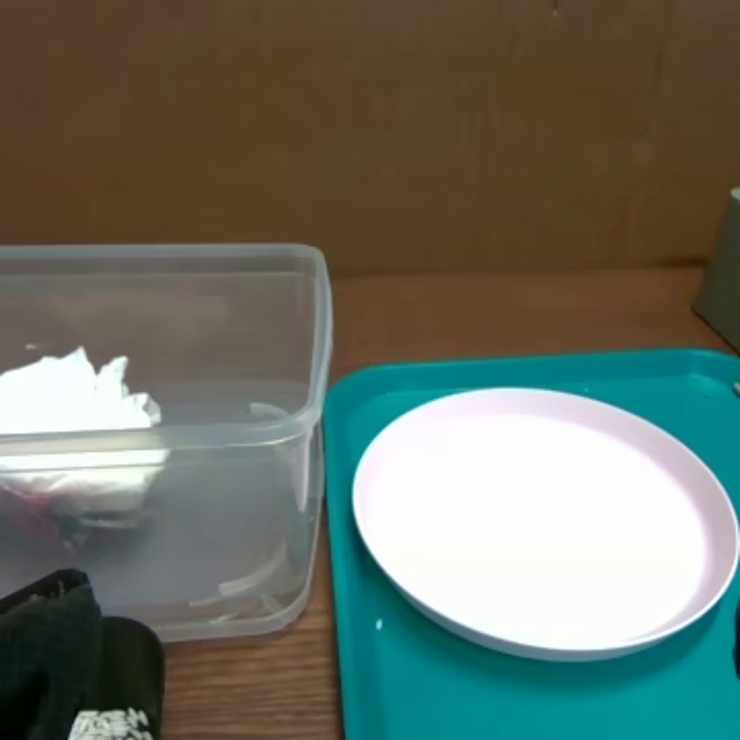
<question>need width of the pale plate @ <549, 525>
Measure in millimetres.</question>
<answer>182mm</answer>
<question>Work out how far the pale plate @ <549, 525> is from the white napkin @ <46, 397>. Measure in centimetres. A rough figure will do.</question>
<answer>26cm</answer>
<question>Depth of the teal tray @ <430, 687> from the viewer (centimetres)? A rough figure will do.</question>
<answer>26cm</answer>
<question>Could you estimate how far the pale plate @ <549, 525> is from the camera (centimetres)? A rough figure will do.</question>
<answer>34cm</answer>
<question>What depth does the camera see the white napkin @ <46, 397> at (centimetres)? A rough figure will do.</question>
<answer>33cm</answer>
